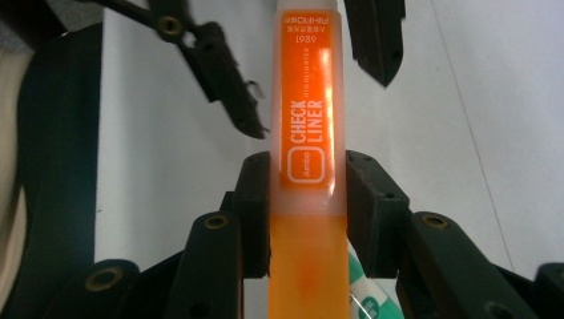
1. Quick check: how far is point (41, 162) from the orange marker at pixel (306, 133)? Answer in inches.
About 7.5in
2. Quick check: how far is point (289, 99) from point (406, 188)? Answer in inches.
About 3.7in
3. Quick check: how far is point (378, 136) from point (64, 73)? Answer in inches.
About 8.7in
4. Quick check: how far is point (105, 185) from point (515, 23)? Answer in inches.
About 9.7in
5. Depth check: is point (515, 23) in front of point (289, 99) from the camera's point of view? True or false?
False
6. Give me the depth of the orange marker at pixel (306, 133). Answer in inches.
About 3.1in
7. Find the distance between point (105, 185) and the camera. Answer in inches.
About 6.0in
